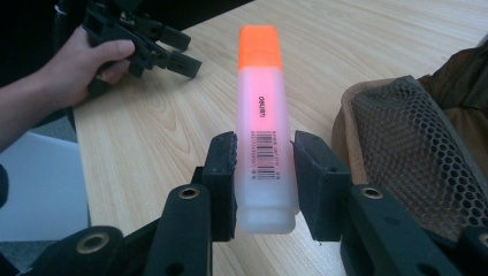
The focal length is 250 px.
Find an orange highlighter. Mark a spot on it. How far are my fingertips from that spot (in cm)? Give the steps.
Where the fingertips would meet: at (263, 152), depth ≈ 11.2 cm
Orange highlighter: at (265, 178), depth ≈ 8.6 cm
Ahead = object depth - fingertip depth = 8.6 - 11.2 = -2.6 cm
Right of the fingertips ≈ -0.1 cm
Down from the fingertips ≈ 0.8 cm
Total distance = √(ahead² + right² + down²) = √((-2.6)² + (-0.1)² + 0.8²) = 2.7 cm
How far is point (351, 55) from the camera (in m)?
0.305
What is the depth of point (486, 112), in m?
0.194
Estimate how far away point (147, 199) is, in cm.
21.8
